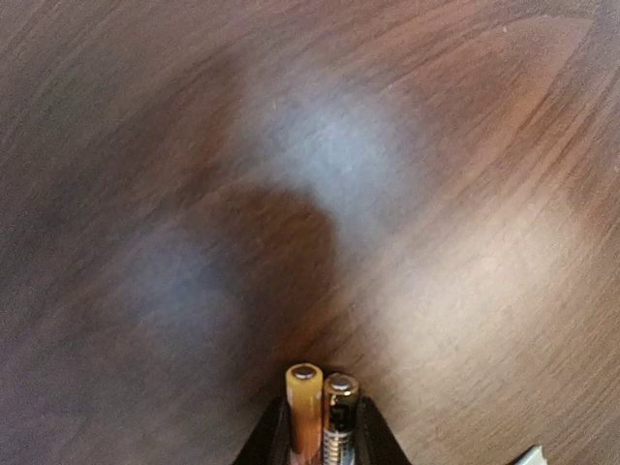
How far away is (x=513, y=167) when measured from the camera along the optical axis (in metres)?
0.090

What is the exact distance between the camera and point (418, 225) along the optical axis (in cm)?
9.0

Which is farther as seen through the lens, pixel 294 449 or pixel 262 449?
pixel 294 449

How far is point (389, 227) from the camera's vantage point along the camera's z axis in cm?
9.0

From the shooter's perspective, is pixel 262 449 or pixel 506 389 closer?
pixel 262 449

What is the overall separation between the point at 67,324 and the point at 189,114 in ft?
0.272

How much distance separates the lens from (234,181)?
0.087 m

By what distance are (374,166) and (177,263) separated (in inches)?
2.46

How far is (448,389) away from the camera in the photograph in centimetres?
9.7

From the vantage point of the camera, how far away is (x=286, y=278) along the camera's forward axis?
9.0 cm

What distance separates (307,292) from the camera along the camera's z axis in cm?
9.1

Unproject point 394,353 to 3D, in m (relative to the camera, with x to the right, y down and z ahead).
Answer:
(0.023, 0.034, 0.094)

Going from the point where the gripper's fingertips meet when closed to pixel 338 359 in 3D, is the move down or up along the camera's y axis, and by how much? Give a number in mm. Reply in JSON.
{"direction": "up", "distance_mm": 18}

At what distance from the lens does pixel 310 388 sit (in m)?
0.083

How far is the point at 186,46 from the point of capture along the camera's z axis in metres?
0.081

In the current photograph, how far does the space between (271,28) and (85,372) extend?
0.431ft

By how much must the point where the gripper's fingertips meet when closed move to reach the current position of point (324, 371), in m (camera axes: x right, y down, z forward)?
(0.001, -0.014, 0.001)

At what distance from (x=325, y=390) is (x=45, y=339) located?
10.5 centimetres

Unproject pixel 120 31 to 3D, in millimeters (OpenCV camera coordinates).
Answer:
(-66, -70, 79)

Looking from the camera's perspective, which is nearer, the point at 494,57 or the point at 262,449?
the point at 262,449

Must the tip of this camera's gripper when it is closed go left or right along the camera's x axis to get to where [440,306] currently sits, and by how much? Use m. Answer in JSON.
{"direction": "right", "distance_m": 0.036}

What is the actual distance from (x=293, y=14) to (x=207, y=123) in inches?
1.67

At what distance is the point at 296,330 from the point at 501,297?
2.62 inches

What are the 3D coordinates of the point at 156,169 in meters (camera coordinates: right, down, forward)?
(-0.047, -0.021, 0.085)

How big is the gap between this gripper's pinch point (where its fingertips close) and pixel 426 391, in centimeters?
3.5
